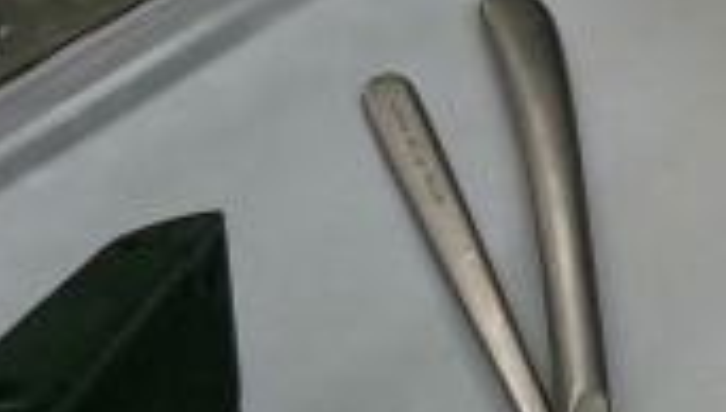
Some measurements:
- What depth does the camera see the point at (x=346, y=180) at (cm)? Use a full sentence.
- Measured from the camera, the point at (x=346, y=180) is 21.3 cm away.
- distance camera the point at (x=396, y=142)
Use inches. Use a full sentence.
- The point at (x=396, y=142) appears at a camera distance of 8.4 in.
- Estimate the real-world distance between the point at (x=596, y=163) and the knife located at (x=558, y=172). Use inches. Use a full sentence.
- The real-world distance between the point at (x=596, y=163) and the knife located at (x=558, y=172) is approximately 0.4 in.
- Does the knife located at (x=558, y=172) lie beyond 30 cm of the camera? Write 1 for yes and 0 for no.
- 0
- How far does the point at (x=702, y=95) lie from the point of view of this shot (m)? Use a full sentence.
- Along the camera's viewing axis, the point at (x=702, y=95) is 0.216 m out.
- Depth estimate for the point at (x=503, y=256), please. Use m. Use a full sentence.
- Relative to the camera, the point at (x=503, y=256) sits at a depth of 0.201 m.
